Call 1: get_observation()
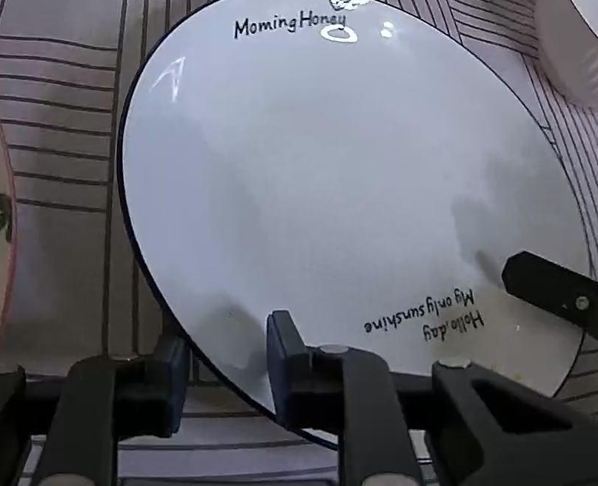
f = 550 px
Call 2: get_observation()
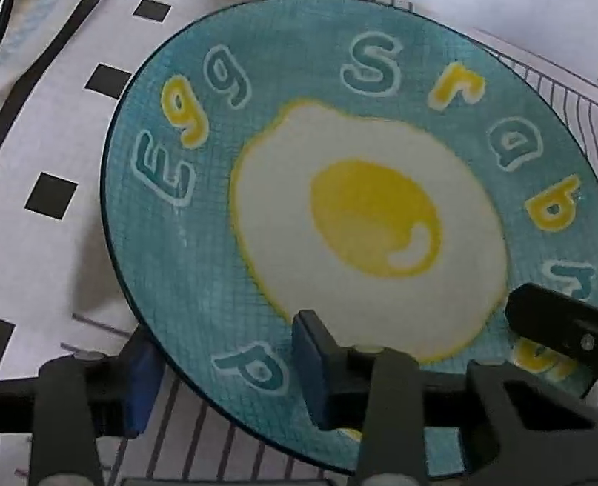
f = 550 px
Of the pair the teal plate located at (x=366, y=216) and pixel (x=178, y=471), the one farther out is the teal plate located at (x=366, y=216).
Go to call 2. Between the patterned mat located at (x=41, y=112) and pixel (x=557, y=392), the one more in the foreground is pixel (x=557, y=392).
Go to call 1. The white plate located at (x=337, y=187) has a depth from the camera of 0.21 m.
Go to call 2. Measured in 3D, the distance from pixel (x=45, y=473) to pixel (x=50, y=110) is 0.17 m.
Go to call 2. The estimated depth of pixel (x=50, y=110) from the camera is 0.20 m.
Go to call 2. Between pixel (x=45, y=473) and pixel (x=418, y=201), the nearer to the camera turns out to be pixel (x=45, y=473).
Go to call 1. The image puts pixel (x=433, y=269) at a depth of 0.22 m.
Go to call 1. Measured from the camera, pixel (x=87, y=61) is 0.21 m away.
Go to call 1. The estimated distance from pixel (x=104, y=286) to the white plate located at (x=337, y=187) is 0.10 m.
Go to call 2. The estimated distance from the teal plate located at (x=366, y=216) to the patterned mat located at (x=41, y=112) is 0.13 m.
